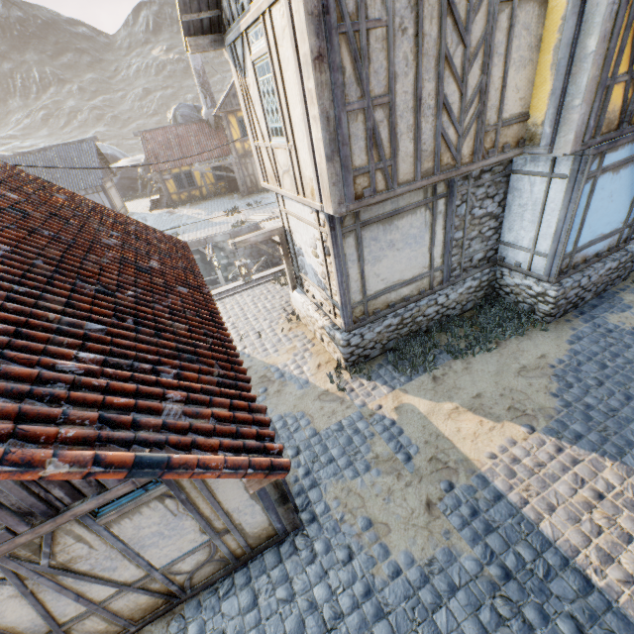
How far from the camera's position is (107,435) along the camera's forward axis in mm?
2189

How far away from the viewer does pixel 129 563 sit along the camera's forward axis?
385 cm

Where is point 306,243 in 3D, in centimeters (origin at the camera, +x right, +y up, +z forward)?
(-25, 180, 774)

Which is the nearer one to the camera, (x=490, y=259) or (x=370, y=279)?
(x=370, y=279)

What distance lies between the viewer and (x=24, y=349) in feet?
8.29

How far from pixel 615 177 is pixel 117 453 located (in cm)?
1005

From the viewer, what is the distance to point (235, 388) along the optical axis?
363 cm

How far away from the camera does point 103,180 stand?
84.4 feet

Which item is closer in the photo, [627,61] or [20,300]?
[20,300]

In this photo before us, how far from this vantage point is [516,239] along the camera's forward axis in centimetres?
818

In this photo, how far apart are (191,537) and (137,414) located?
2633mm

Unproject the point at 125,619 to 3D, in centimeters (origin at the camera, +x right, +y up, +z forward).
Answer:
(-258, -408, 427)

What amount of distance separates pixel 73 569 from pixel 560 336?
9827 mm

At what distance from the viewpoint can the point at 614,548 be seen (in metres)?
4.35

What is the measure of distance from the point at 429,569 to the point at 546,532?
1.80 m

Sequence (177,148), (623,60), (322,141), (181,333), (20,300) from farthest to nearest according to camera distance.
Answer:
(177,148) → (623,60) → (322,141) → (181,333) → (20,300)

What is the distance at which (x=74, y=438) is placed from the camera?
2068 millimetres

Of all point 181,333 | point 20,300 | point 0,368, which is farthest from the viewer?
point 181,333

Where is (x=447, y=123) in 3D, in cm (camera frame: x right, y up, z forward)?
(229, 341, 557)

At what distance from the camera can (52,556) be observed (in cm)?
329

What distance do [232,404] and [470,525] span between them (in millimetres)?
4249

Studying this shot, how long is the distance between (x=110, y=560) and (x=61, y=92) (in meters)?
113

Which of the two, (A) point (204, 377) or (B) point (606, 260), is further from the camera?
(B) point (606, 260)
